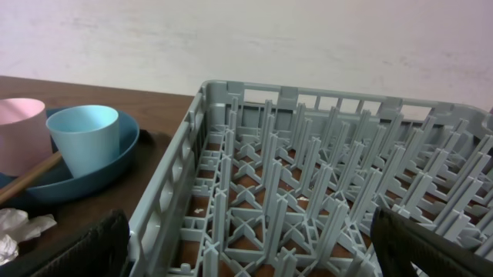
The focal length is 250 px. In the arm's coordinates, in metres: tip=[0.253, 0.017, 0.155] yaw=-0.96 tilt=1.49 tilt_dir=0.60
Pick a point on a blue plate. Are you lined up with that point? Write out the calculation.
Blue plate: at (57, 188)
Going straight down, the gripper lands: below the image
Error right in the image ≈ -0.193 m
Error up in the image ≈ 0.136 m
Image right, in the arm's axes = (cos(yaw), sin(yaw)) = (cos(-0.96), sin(-0.96)) = (0.574, -0.819)
Image up, in the arm's axes = (-sin(yaw), cos(yaw)) = (0.819, 0.574)
Move = error right × image right + error up × image up = -0.193 × (0.574, -0.819) + 0.136 × (0.819, 0.574) = (0.001, 0.236) m
Target = tip + move = (0.253, 0.017) + (0.001, 0.236) = (0.254, 0.253) m
Distance to move = √(0.001² + 0.236²) = 0.236 m
Lined up (within 0.02 m)? 0.236 ≥ 0.02, so no
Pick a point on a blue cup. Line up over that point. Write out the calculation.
Blue cup: at (82, 125)
Going straight down, the gripper lands: below the image
Error right in the image ≈ -0.206 m
Error up in the image ≈ 0.221 m
Image right, in the arm's axes = (cos(yaw), sin(yaw)) = (cos(-0.96), sin(-0.96)) = (0.574, -0.819)
Image up, in the arm's axes = (-sin(yaw), cos(yaw)) = (0.819, 0.574)
Move = error right × image right + error up × image up = -0.206 × (0.574, -0.819) + 0.221 × (0.819, 0.574) = (0.063, 0.296) m
Target = tip + move = (0.253, 0.017) + (0.063, 0.296) = (0.316, 0.313) m
Distance to move = √(0.063² + 0.296²) = 0.303 m
Lined up already (within 0.02 m)? 0.303 ≥ 0.02, so no
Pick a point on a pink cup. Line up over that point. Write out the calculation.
Pink cup: at (25, 133)
Going straight down, the gripper lands: below the image
Error right in the image ≈ -0.253 m
Error up in the image ≈ 0.187 m
Image right, in the arm's axes = (cos(yaw), sin(yaw)) = (cos(-0.96), sin(-0.96)) = (0.574, -0.819)
Image up, in the arm's axes = (-sin(yaw), cos(yaw)) = (0.819, 0.574)
Move = error right × image right + error up × image up = -0.253 × (0.574, -0.819) + 0.187 × (0.819, 0.574) = (0.008, 0.315) m
Target = tip + move = (0.253, 0.017) + (0.008, 0.315) = (0.261, 0.332) m
Distance to move = √(0.008² + 0.315²) = 0.315 m
Lined up already (within 0.02 m)? 0.315 ≥ 0.02, so no
